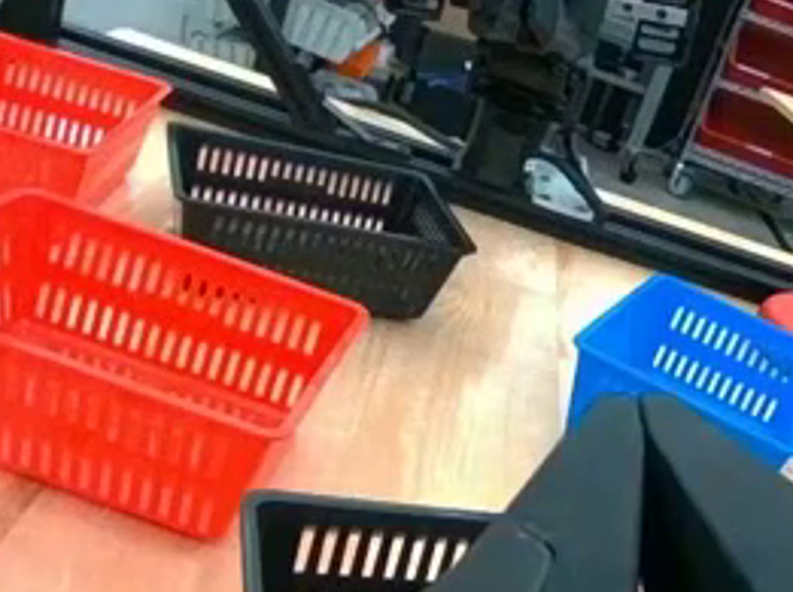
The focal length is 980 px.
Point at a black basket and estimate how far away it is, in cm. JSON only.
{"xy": [265, 180], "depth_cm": 57.2}
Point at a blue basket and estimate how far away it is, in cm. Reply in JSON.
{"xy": [676, 344], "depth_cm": 57.6}
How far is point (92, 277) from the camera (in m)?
0.405
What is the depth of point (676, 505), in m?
0.081
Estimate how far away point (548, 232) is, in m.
0.765
